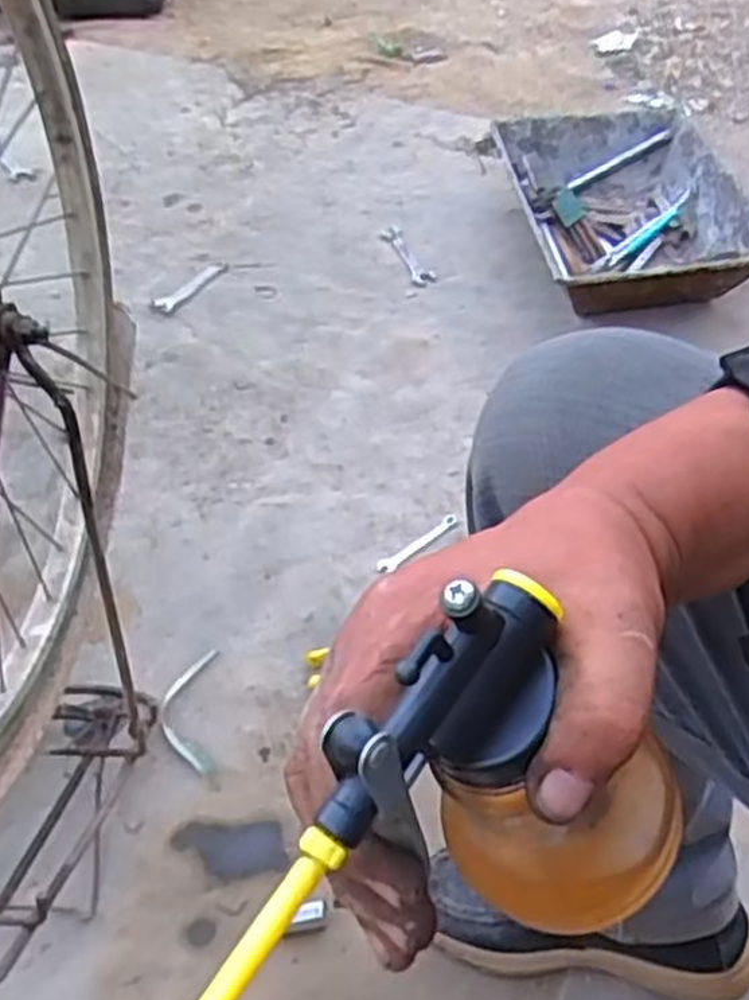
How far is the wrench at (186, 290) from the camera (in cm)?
134.8
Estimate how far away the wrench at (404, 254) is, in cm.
143.1
